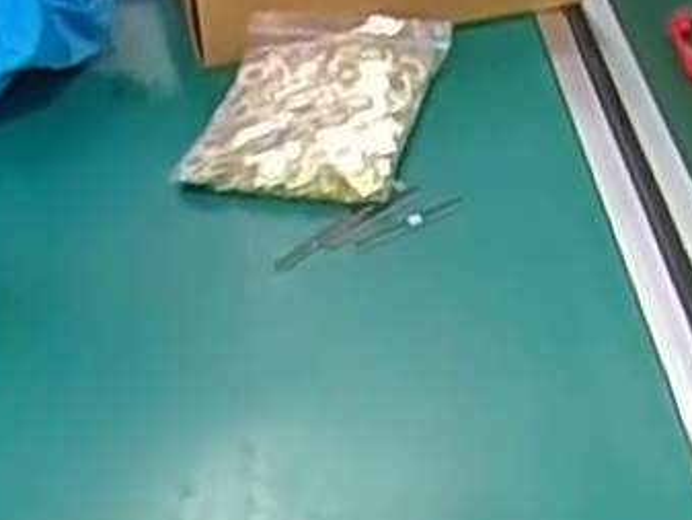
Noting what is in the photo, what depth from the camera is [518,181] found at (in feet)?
2.200

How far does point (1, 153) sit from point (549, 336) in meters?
0.281

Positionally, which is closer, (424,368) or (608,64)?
(424,368)

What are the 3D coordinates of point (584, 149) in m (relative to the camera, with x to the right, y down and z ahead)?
(0.102, -0.047, 0.684)

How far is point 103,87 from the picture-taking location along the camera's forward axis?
80.7 cm

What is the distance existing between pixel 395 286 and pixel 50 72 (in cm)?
22.0

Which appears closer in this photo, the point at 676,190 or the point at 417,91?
the point at 676,190

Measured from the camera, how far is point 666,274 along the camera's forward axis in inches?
24.55

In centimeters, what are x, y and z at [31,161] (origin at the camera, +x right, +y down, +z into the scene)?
(-15.1, -4.8, 77.5)

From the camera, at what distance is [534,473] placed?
72.7 cm

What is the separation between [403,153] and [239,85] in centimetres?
10.6

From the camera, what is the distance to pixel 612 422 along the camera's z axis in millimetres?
704

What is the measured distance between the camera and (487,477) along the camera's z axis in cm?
71.2

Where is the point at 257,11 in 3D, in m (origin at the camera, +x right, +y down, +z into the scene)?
(-0.043, -0.122, 0.782)

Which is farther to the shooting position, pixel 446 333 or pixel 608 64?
pixel 608 64

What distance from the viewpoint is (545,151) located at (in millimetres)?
689

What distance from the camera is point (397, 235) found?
67.4cm

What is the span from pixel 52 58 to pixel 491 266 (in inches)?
10.15

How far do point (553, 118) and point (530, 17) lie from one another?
10.7 cm

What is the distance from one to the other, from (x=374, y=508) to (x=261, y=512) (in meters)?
0.050

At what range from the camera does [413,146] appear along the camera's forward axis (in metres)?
0.710
